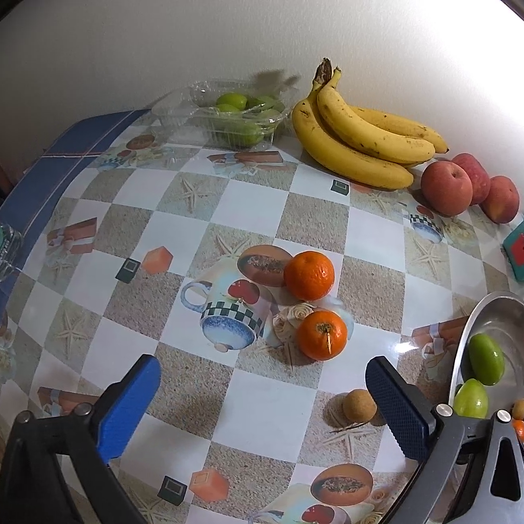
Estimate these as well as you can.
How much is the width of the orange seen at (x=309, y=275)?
Approx. 3.9 centimeters
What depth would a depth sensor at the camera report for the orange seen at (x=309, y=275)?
Approx. 18.2 centimeters
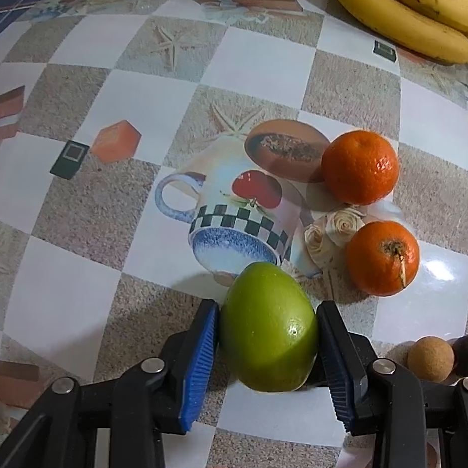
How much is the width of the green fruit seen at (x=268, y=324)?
Approx. 3.7 centimeters
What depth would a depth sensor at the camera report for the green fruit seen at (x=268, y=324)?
Approx. 10.5 centimeters
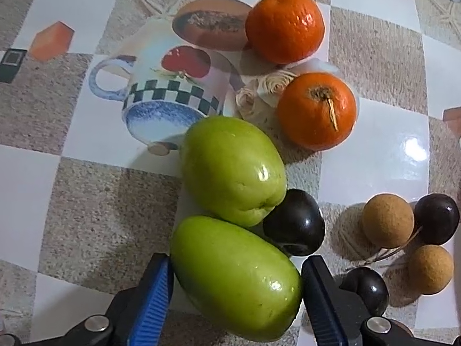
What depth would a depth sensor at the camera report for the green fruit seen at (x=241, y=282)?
Approx. 10.3 centimeters
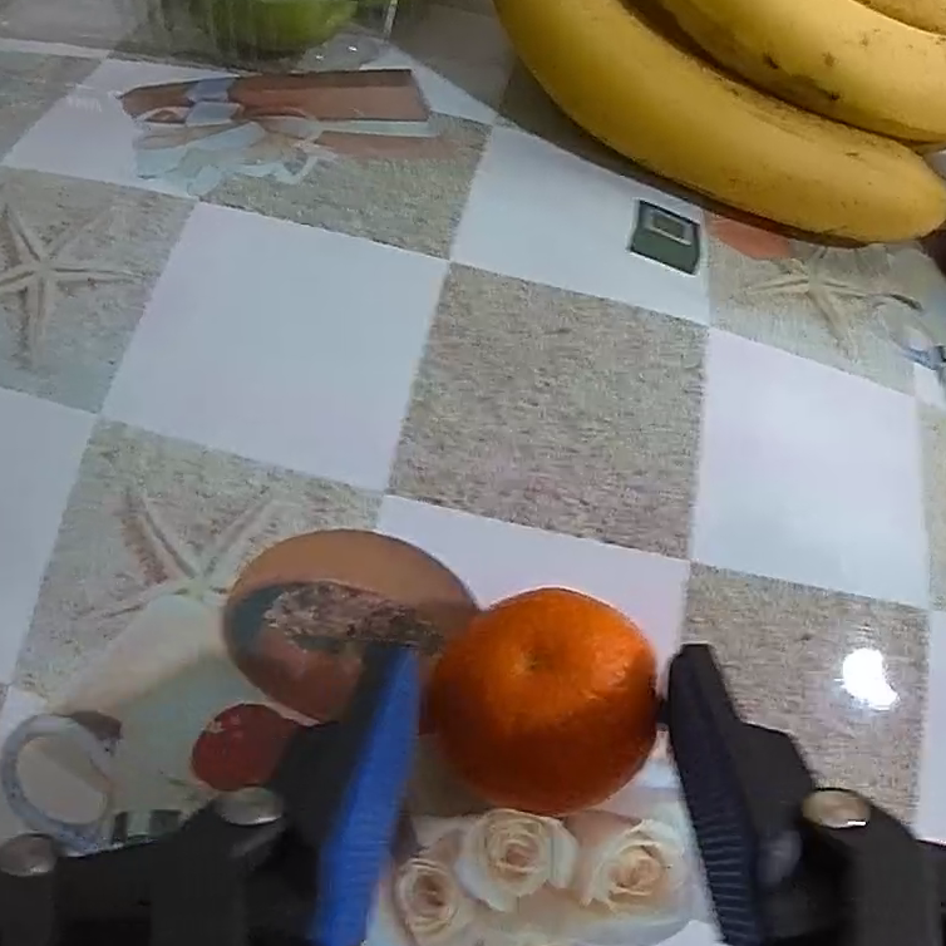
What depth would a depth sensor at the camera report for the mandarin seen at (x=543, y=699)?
Approx. 11.7 centimeters
